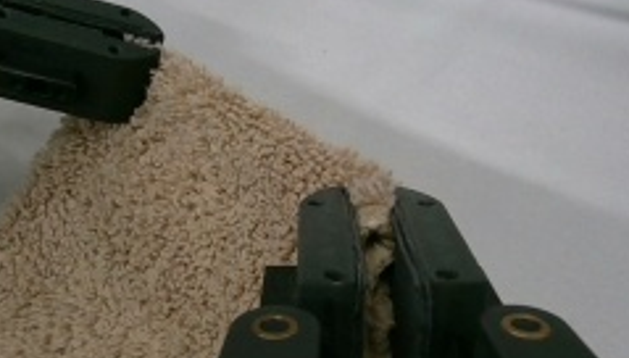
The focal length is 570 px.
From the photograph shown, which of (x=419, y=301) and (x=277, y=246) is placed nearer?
(x=419, y=301)

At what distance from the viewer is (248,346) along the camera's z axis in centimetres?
6.4

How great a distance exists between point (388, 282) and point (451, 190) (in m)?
0.059

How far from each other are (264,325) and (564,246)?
88 millimetres

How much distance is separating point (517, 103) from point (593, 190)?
0.103 ft

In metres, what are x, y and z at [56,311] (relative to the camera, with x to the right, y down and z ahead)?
(-0.067, 0.034, 0.147)

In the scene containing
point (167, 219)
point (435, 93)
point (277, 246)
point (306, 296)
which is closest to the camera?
point (306, 296)

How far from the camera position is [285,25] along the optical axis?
0.196 meters

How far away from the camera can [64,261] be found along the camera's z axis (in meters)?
0.155

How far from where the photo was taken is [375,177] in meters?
0.110

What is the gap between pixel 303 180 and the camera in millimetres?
123

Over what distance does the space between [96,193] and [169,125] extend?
0.095 feet

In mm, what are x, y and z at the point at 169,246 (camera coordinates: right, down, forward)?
(-34, 16, 134)

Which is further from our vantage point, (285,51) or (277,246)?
(285,51)

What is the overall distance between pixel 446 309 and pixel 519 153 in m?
0.082

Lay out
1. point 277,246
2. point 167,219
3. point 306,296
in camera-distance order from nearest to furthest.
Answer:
point 306,296, point 277,246, point 167,219

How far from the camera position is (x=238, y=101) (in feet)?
0.486

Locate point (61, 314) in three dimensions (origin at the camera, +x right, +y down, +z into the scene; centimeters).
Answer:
(-6.5, 3.5, 14.5)

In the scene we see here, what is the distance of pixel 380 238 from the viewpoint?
0.314 ft

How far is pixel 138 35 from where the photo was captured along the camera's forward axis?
15.8 centimetres

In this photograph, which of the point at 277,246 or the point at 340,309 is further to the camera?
the point at 277,246

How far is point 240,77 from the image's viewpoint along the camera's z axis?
191mm

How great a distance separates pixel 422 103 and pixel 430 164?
0.066ft
